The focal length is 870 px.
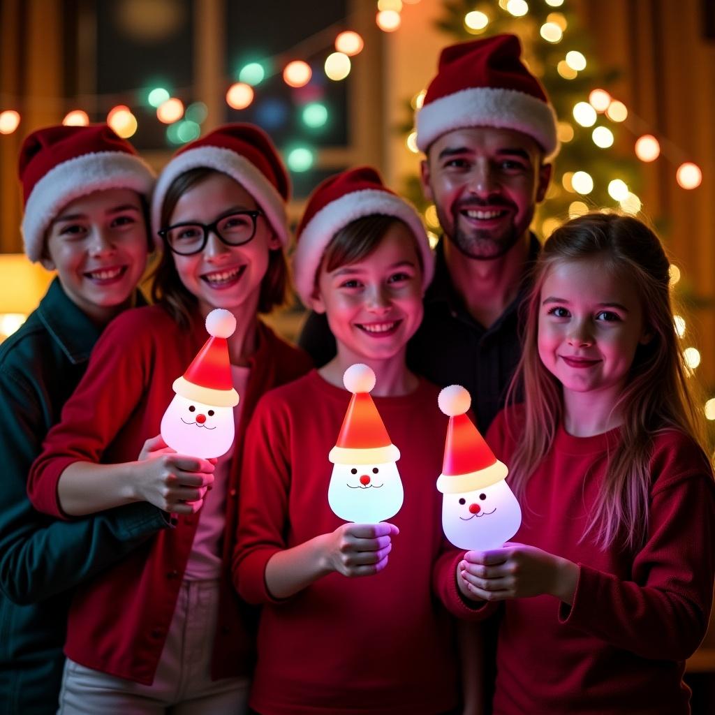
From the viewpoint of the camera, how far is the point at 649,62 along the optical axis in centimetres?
486

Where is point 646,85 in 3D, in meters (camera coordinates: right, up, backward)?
(1.62, 1.53, -4.88)

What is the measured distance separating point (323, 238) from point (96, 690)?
3.70 feet

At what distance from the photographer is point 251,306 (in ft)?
7.16

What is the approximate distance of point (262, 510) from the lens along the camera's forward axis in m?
1.89

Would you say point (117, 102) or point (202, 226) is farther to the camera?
point (117, 102)

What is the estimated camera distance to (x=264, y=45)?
532cm

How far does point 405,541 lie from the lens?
1873mm

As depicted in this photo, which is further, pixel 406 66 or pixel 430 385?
pixel 406 66

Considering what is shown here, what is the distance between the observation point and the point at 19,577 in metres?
1.88

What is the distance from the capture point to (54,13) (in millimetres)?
5016

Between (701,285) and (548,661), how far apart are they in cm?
380

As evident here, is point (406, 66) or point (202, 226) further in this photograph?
point (406, 66)

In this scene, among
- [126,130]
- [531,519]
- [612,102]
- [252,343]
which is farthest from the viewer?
[126,130]

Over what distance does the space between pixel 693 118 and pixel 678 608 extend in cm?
399

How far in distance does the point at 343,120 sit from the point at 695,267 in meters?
2.26

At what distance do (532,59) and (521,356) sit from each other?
7.59ft

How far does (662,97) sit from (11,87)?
3.72m

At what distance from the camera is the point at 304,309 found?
5.32 m

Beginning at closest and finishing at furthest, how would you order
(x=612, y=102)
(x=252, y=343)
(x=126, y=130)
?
(x=252, y=343), (x=612, y=102), (x=126, y=130)

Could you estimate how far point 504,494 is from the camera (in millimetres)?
1504

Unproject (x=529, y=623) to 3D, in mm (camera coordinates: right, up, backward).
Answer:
(350, -540, -1767)

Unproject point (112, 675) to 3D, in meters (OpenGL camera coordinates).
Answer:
(-0.52, -0.67, -1.84)
